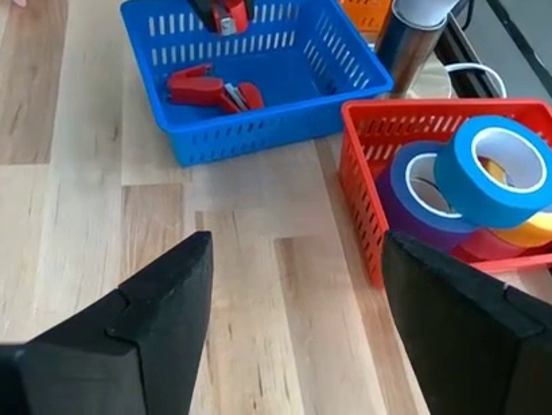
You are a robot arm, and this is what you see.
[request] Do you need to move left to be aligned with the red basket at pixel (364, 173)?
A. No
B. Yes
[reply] A
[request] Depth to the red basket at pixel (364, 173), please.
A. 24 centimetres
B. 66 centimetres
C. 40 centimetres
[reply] A
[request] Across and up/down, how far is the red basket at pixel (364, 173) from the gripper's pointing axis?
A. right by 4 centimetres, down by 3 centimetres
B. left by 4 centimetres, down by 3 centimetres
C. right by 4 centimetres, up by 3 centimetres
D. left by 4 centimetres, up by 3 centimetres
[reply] A
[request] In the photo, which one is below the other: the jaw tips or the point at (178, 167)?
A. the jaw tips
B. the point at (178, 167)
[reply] A
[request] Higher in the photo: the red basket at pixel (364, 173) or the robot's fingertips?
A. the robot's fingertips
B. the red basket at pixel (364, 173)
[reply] B
